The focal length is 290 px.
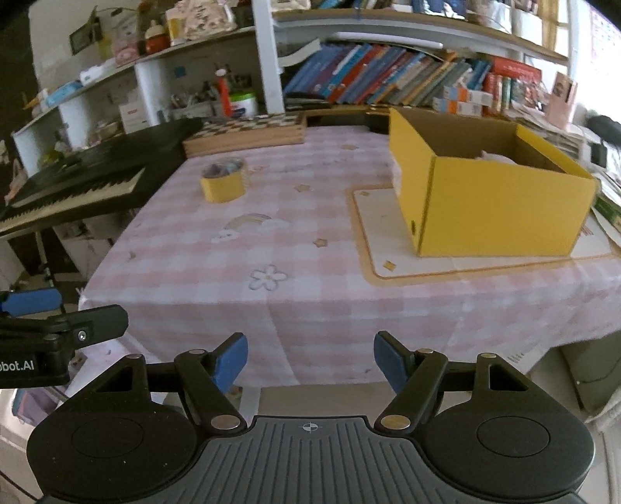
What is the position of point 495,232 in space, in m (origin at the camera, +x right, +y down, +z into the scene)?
(0.199, -0.039, 0.268)

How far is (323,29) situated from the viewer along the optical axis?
683mm

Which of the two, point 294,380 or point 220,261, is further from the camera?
point 294,380

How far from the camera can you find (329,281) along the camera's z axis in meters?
0.29

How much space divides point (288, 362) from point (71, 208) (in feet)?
2.13

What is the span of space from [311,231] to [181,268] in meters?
0.17

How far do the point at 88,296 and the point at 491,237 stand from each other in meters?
0.50

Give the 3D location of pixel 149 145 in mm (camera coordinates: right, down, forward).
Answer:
(-429, -323, 629)

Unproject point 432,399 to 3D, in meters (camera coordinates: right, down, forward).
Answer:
(0.032, 0.035, 0.066)

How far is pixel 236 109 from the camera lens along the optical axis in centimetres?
72.5

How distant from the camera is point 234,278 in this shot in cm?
30.4

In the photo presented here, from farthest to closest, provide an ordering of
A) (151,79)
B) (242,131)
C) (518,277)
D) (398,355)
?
1. (151,79)
2. (242,131)
3. (518,277)
4. (398,355)

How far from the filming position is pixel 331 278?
293 mm

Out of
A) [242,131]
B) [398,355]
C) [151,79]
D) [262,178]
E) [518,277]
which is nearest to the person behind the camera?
[398,355]

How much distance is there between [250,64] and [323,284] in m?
0.90

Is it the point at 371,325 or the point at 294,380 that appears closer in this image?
the point at 371,325

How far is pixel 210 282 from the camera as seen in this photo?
0.30 meters

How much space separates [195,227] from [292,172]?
0.657ft

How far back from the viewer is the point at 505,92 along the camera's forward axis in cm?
63.5

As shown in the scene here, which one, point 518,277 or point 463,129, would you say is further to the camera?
point 463,129

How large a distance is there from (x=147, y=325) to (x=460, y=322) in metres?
0.37

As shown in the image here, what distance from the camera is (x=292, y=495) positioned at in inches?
1.45

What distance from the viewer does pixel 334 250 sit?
12.78 inches
